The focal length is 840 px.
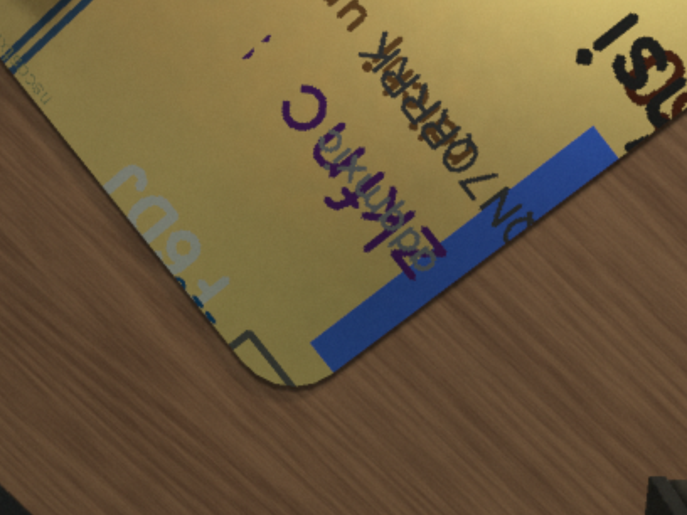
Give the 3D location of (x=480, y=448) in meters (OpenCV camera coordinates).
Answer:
(0.030, 0.041, 0.182)

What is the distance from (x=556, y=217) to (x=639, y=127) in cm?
2.4

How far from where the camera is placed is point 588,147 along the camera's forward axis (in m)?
0.17

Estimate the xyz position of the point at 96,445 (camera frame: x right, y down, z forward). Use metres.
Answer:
(-0.057, 0.044, 0.198)

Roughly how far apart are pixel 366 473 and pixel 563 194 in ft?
0.25

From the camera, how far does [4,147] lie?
19.1 centimetres

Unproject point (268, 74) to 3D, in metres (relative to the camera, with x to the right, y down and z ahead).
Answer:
(-0.015, -0.038, 0.175)

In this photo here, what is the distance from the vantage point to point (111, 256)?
0.625 ft

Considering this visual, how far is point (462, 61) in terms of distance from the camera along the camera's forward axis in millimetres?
167

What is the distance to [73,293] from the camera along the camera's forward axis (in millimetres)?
194

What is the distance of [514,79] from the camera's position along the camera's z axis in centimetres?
16.6

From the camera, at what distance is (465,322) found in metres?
0.18

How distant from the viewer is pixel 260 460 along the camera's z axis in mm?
192

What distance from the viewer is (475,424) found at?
7.13 inches

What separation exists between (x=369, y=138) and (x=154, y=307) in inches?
2.44

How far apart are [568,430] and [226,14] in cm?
11.3
